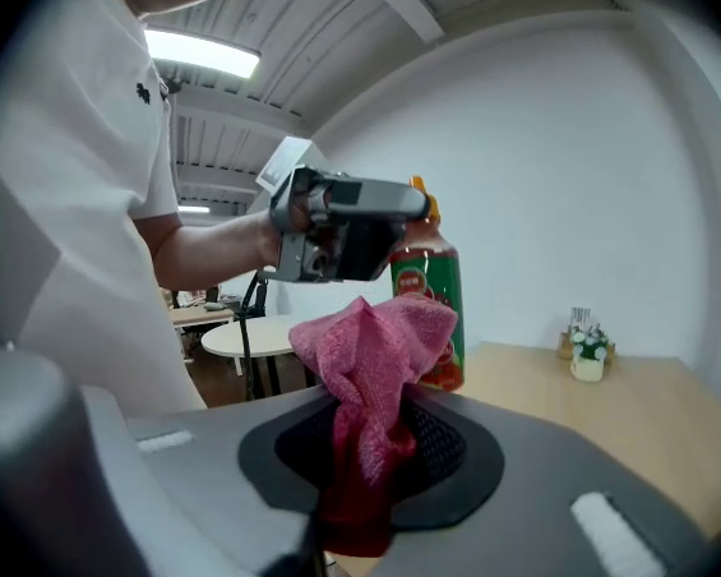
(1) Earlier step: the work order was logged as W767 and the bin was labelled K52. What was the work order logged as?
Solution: W767
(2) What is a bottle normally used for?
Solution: It is used to store and pour liquids.
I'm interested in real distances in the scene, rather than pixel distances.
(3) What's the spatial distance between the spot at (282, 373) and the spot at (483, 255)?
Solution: 88.9 in
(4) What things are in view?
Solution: Pink cloth, bottle, grippers, person, tables, small potted flowers, ceiling lights
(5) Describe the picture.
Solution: A gripper holds a pink cloth in an office-like room while a person wearing a gripper device on one hand holds a bottle with an orange cap.
